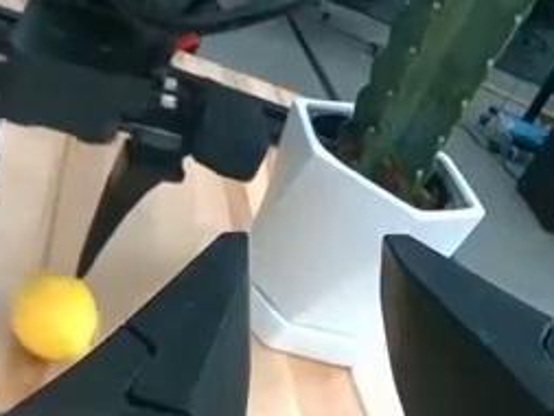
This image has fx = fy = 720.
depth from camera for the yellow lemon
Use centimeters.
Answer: ~36.5 cm
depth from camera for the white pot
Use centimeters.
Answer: ~44.7 cm
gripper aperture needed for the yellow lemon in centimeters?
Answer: ~4.4 cm
